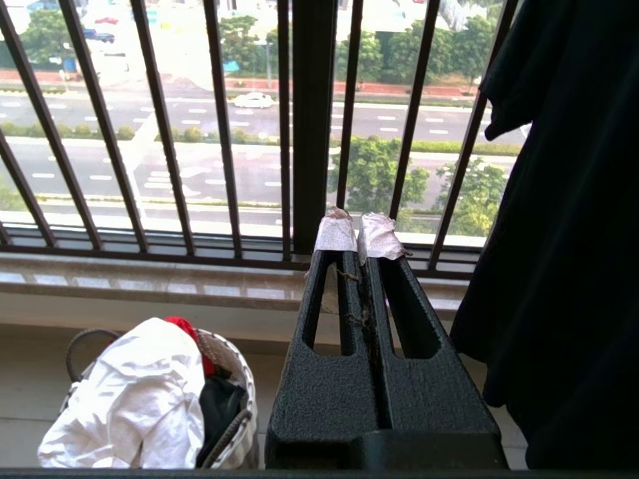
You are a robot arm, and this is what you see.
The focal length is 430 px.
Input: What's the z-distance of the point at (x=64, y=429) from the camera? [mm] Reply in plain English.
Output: Depth: 728 mm.
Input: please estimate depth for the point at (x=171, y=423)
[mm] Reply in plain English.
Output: 749 mm.
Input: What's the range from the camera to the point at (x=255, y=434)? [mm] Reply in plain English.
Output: I'd say 771 mm.
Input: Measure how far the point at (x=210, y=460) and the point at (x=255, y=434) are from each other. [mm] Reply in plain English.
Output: Around 91 mm, point to point.
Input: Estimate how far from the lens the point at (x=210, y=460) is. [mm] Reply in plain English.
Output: 714 mm, roughly.
